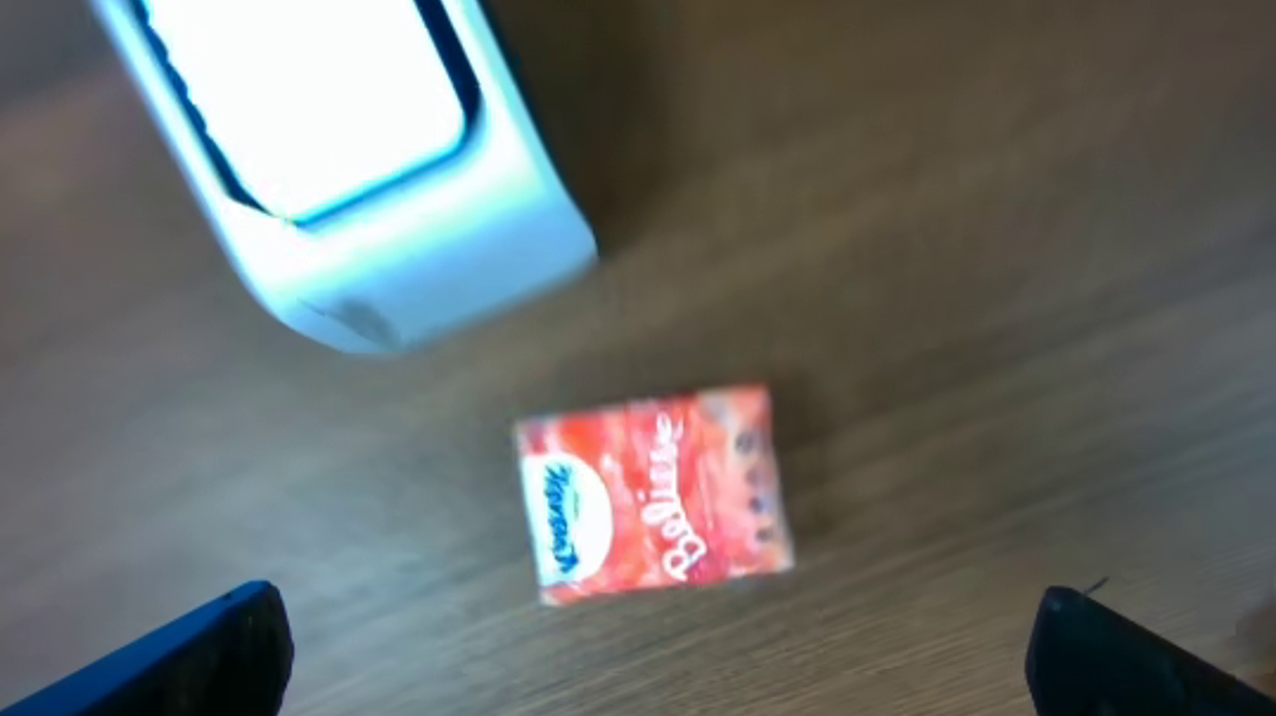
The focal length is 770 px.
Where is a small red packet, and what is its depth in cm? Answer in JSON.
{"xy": [655, 491], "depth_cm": 21.1}
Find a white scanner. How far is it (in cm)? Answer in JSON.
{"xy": [326, 117], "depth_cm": 19.5}
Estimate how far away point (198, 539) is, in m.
0.263
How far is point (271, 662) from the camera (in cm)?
9.1
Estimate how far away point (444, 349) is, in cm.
25.8
